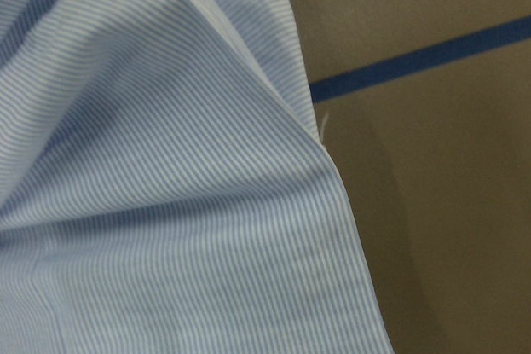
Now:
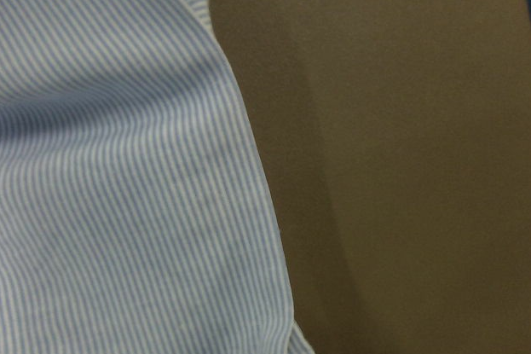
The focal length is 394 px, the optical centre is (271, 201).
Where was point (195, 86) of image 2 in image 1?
[310, 186]
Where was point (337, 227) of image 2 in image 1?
[417, 290]
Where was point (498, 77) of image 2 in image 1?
out of view
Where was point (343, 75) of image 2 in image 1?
[421, 170]
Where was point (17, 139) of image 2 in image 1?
[166, 224]
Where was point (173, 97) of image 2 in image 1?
[291, 194]
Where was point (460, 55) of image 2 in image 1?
[517, 154]
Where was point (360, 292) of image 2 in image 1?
[437, 344]
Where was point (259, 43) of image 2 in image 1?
[352, 145]
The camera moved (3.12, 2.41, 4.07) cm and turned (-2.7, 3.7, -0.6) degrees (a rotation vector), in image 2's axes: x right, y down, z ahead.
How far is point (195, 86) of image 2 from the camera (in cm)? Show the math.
Same point in image 1: (310, 186)
Lens distortion: small
Without the rotation = (310, 186) rotated by (2.7, -3.7, 0.6) degrees = (285, 168)
Disparity in x = 285 − 195 = 90 px
Pixels from centre = 285 − 271 = 14 px
Depth = (focal length × move right − pixels from centre × move ahead) / disparity = (394 × 3.12 − 14 × 4.07) / 90 = (1229.28 − 56.98) / 90 = 1172.3 / 90 = 13.0 cm
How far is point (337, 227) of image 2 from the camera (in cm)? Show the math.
Same point in image 1: (417, 290)
Lens distortion: small
Without the rotation = (417, 290) rotated by (2.7, -3.7, 0.6) degrees = (387, 270)
Disparity in x = 387 − 337 = 50 px
Pixels from centre = 387 − 271 = 116 px
Depth = (focal length × move right − pixels from centre × move ahead) / disparity = (394 × 3.12 − 116 × 4.07) / 50 = (1229.28 − 472.12) / 50 = 757.16 / 50 = 15.1 cm
